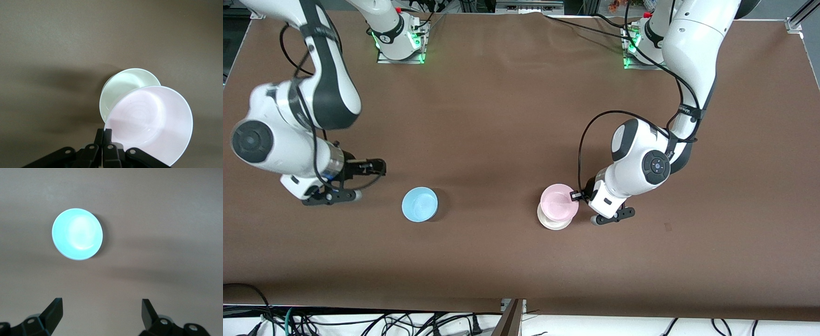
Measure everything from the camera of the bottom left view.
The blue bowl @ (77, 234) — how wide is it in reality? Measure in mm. 119 mm
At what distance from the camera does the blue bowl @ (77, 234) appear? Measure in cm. 35 cm
